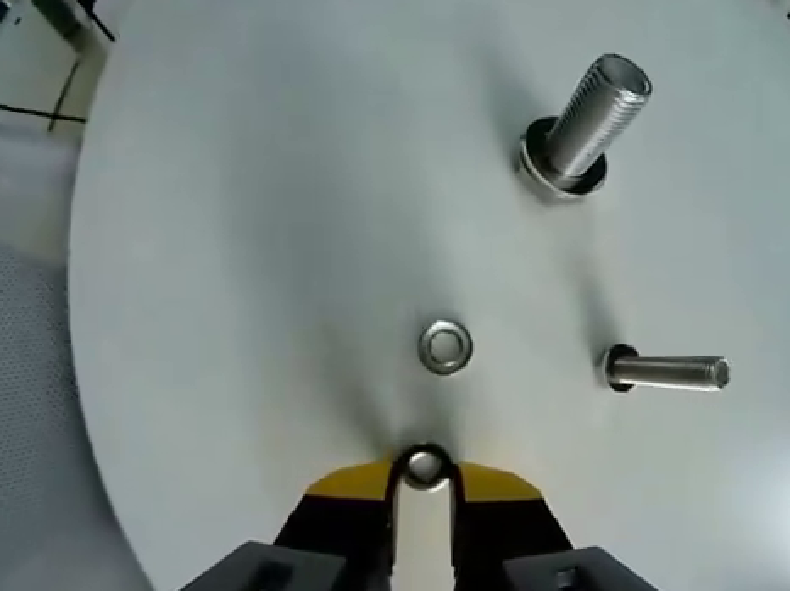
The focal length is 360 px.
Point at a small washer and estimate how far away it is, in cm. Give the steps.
Position in the image: (443, 342)
Endpoints: (445, 320), (445, 375)
Apparent size = 375 - 320 = 55 px
Physical size ≈ 1.9 cm
Depth = focal length * physical size / apparent size = 360 * 1.9 / 55 = 12.4 cm
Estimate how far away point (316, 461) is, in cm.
12.2
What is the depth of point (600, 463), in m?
0.12
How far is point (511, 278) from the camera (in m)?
0.13
